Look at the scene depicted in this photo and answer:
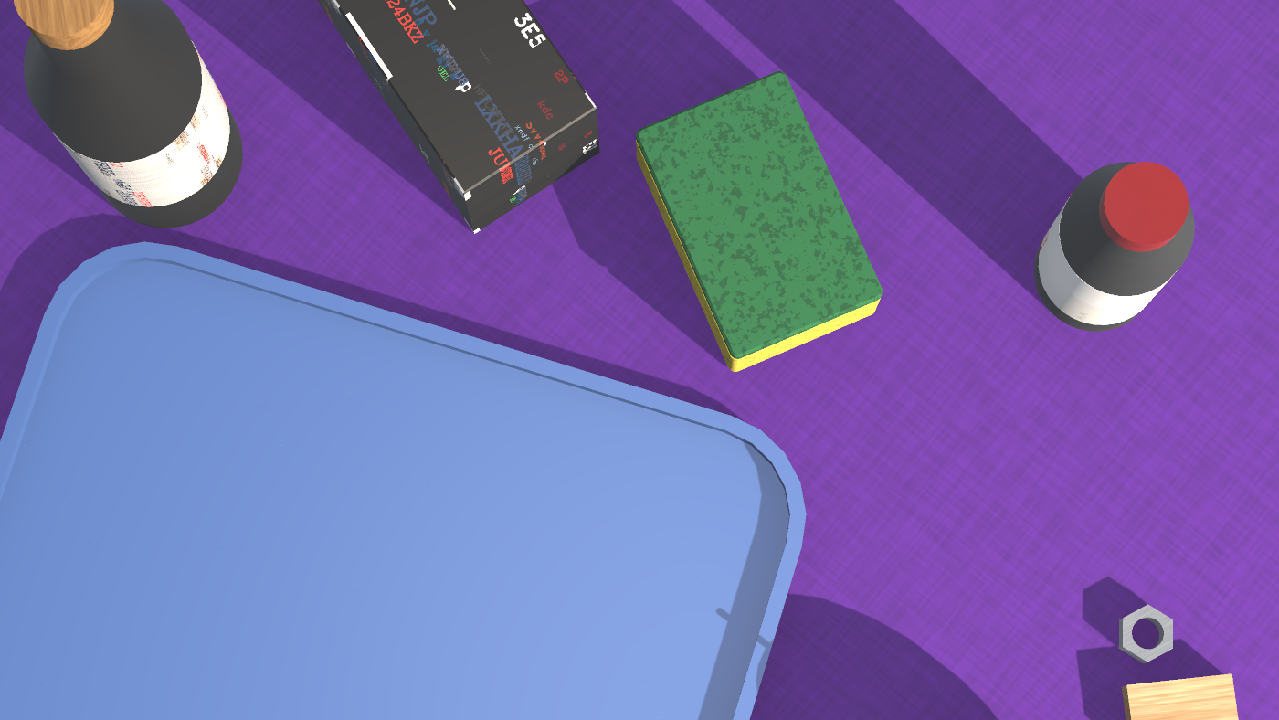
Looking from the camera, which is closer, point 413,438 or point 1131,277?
point 1131,277

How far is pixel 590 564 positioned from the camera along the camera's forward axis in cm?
119.8

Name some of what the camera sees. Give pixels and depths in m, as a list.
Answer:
- sponge (757, 221): 1.184 m

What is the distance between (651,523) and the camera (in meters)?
1.201

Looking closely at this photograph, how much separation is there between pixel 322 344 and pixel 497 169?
114mm

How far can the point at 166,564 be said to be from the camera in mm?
1198

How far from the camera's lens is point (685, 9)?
1237mm

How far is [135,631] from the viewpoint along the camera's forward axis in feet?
3.917

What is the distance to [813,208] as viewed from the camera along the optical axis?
118.5 centimetres

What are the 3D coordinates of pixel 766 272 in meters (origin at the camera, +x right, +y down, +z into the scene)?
(0.049, -0.033, 1.181)

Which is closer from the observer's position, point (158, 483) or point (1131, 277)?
point (1131, 277)

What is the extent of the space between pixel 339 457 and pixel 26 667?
145 millimetres

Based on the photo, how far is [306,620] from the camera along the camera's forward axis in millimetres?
1195

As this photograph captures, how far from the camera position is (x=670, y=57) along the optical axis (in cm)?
123.4

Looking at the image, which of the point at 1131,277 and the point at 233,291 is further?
the point at 233,291

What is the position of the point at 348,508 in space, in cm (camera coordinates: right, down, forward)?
(-11.3, 5.8, 120.2)

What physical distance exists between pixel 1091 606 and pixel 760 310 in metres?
0.174

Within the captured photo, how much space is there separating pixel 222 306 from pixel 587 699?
0.211 meters
